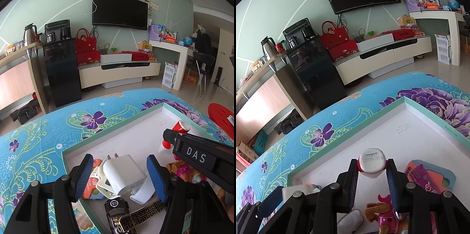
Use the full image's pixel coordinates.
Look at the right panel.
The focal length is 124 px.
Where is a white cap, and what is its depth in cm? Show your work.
Position in the image: (371, 163)
Edges: (358, 161), (385, 161)
Apparent size = 385 - 358 = 27 px
Real size ~ 2.2 cm
Distance = focal length * real size / apparent size = 124 * 2.2 / 27 = 10.1 cm
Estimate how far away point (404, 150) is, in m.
0.190
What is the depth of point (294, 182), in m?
0.206
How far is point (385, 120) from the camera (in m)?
0.238
